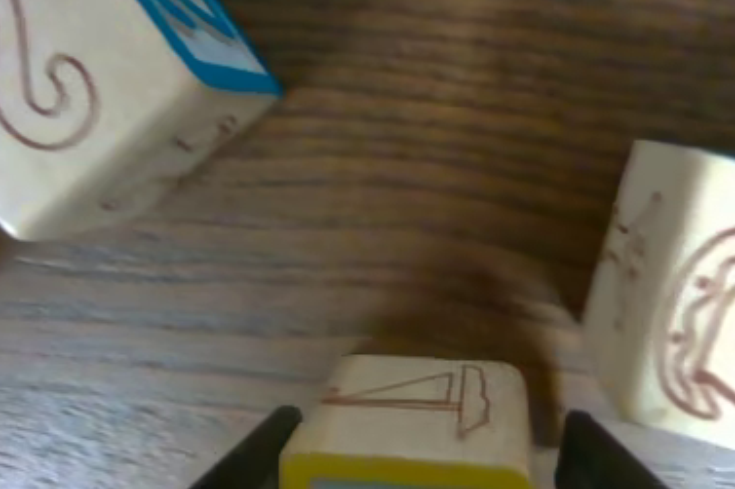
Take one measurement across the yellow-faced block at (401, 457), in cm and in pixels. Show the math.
Actual span ≈ 3.0 cm
Endpoints: (281, 457), (531, 457)
Span in pixels = 531 − 281 = 250 px
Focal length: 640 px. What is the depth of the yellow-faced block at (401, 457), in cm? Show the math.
Distance = focal length × actual span / span in pixels = 640 × 3.0 / 250 = 7.7 cm
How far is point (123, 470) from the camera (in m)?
0.112
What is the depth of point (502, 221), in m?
0.099
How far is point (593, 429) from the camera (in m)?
0.084
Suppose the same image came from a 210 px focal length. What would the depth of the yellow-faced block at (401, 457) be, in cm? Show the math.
Distance = focal length × actual span / span in pixels = 210 × 3.0 / 250 = 2.5 cm
